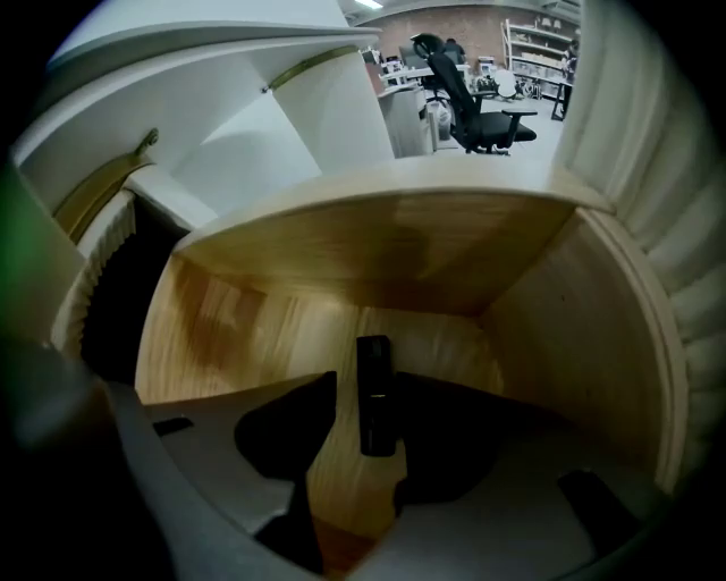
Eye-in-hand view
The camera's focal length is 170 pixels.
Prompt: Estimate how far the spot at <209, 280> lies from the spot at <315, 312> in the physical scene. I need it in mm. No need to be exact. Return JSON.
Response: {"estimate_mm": 135}

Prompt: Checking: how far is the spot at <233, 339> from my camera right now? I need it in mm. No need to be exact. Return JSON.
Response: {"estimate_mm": 171}

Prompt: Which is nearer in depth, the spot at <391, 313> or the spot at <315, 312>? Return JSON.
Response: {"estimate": "spot at <391, 313>"}

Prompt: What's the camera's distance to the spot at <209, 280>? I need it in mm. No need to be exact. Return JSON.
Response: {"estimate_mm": 152}

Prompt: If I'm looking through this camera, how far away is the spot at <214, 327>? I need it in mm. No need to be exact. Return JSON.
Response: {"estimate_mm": 159}

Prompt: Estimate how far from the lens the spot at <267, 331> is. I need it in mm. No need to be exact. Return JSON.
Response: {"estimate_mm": 159}

